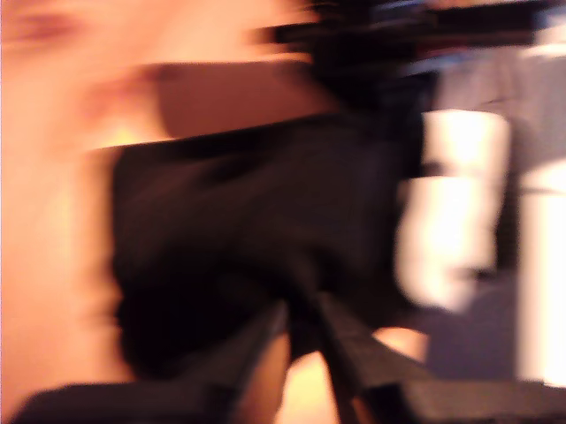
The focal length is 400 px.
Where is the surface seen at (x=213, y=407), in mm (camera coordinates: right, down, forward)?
(-12, 28, 59)

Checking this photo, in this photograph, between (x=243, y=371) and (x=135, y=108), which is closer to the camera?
(x=243, y=371)

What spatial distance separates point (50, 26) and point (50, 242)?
0.18 metres

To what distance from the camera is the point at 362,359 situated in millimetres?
86

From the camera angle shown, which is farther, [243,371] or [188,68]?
[188,68]

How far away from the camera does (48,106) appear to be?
277 mm

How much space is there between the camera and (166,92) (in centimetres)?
29.9

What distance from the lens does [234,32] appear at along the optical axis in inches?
13.22

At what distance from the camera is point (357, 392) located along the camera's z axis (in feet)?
0.27

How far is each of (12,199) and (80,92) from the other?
8.9 cm

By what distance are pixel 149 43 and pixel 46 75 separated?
7.7cm

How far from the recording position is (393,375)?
8.0cm

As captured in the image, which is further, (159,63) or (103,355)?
(159,63)

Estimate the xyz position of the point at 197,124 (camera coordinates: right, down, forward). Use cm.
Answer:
(-7.0, -7.0, 29.3)

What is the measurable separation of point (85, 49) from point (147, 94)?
2.37 inches

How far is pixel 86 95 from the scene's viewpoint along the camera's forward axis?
285 millimetres

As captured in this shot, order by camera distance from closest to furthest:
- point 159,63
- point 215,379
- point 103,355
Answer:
1. point 215,379
2. point 103,355
3. point 159,63

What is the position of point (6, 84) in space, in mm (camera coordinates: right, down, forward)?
(-199, -95, 277)

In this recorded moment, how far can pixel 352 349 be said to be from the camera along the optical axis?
91 mm

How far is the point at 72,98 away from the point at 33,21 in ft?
0.26

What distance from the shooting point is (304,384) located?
23.7 cm

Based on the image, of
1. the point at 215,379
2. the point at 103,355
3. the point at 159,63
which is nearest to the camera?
the point at 215,379

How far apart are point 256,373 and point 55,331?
189 mm
